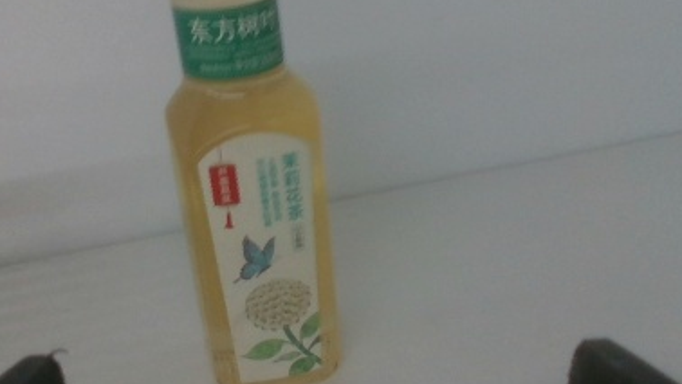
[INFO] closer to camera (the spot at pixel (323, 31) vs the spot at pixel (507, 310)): the spot at pixel (507, 310)
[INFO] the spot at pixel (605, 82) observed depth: 55.2 cm
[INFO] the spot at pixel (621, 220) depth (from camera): 49.0 cm
